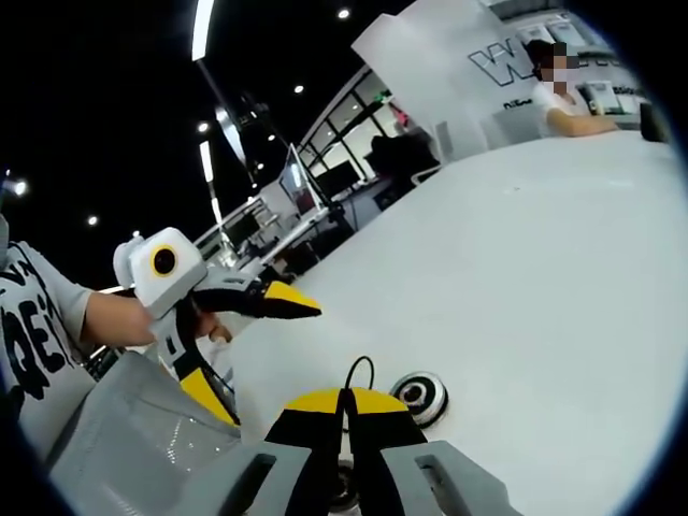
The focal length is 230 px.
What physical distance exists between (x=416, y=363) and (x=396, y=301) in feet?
0.358

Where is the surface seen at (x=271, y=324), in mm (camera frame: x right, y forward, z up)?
(-160, 466, -107)

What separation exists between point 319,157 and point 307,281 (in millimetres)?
4063

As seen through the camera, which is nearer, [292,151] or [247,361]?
[247,361]

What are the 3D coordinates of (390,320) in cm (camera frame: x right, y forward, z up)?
(5.2, 25.5, -5.3)

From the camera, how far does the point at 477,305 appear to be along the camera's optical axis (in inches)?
7.54

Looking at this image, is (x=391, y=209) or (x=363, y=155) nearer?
(x=391, y=209)

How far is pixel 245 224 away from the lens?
317.7 cm

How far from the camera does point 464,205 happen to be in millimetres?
410

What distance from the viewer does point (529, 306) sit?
14.8 centimetres

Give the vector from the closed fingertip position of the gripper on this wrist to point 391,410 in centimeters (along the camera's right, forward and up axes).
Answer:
(1.4, -4.8, 0.8)

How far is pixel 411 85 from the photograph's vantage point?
5.437 ft

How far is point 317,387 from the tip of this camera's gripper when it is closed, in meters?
0.118

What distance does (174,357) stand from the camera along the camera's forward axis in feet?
0.438

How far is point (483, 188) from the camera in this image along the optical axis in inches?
16.98

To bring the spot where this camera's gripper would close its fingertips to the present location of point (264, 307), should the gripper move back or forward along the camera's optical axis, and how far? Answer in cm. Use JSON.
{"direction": "forward", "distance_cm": 6.2}

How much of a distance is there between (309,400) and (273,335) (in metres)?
0.347

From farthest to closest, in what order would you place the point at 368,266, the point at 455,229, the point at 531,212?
1. the point at 368,266
2. the point at 455,229
3. the point at 531,212

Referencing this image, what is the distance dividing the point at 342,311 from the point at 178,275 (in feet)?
0.766

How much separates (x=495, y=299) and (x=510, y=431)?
0.128 m

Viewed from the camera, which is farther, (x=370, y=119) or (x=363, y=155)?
(x=363, y=155)

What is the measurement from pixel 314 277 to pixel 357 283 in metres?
0.204

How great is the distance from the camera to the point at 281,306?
0.600 ft

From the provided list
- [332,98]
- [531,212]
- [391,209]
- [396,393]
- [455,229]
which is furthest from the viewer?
[332,98]

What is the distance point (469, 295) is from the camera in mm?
211

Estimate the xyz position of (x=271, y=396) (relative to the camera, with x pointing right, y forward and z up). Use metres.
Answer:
(-0.093, 0.246, -0.152)

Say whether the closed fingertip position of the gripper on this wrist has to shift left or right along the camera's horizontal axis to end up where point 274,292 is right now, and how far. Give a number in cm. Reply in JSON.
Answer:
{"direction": "left", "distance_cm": 6.3}
